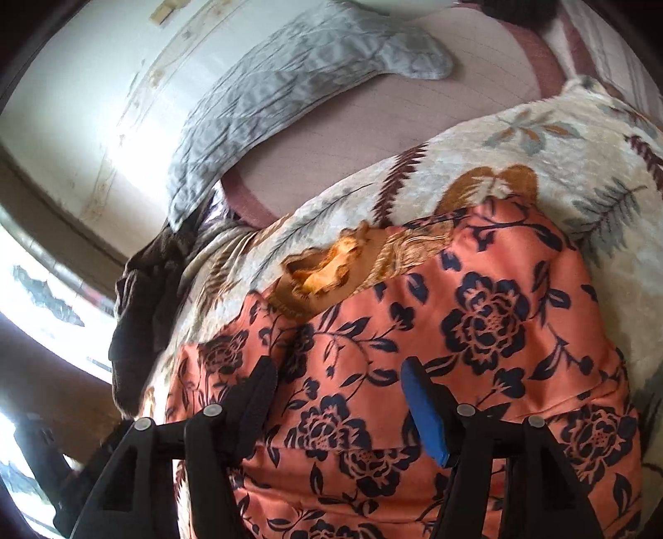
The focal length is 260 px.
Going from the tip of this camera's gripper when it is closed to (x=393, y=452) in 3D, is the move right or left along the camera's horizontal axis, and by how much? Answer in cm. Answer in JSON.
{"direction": "right", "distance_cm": 4.1}

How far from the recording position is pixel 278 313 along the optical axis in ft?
0.924

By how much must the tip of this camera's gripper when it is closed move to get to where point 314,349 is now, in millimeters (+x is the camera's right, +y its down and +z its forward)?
(-23, 19, 116)

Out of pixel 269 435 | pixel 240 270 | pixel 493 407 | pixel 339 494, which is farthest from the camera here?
pixel 240 270

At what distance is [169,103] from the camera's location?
506 mm

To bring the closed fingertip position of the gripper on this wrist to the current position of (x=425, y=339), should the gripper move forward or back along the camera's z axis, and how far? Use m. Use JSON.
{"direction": "forward", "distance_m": 0.057}

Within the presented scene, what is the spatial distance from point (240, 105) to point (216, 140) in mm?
79

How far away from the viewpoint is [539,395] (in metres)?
0.111

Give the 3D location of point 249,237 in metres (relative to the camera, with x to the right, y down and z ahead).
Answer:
(-0.193, -0.121, 0.533)

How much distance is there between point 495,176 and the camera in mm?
230

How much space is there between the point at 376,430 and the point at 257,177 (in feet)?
1.601

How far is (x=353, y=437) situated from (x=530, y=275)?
17.3 cm

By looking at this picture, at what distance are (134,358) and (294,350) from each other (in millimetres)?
546

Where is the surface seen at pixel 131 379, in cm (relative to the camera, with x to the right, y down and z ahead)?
(-54.0, 22.8, 48.4)

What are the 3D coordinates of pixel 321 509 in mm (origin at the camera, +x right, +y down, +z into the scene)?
(-11, 158, 136)

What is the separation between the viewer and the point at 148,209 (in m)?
0.849

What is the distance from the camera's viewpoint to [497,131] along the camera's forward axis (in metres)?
0.263

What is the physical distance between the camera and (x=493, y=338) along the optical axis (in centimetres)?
15.2

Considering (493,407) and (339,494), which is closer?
(493,407)

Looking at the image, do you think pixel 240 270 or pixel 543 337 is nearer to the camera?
pixel 543 337

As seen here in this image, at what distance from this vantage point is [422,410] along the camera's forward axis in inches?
3.26

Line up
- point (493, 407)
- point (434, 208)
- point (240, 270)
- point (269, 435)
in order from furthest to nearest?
point (240, 270)
point (434, 208)
point (269, 435)
point (493, 407)

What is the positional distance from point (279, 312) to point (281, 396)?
0.094m

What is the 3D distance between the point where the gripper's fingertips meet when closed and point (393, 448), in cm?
9.4

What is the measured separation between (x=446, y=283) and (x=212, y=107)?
1.695 ft

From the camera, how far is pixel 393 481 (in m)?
0.145

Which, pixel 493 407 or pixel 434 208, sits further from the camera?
pixel 434 208
